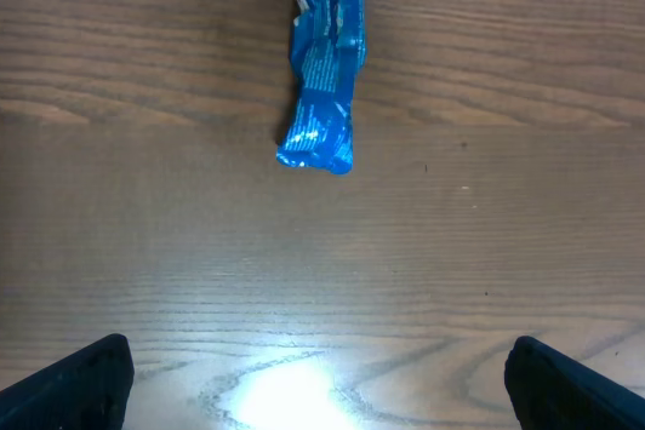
(1) 0.12 m forward along the gripper axis — would that still leave it short of the blue packet at column 329, row 52? (Y/N)
Solution: Y.
(2) What planar nudge makes the fingers point straight at the blue packet at column 329, row 52? Roughly is fine.
Solution: Right 0.01 m; up 0.06 m.
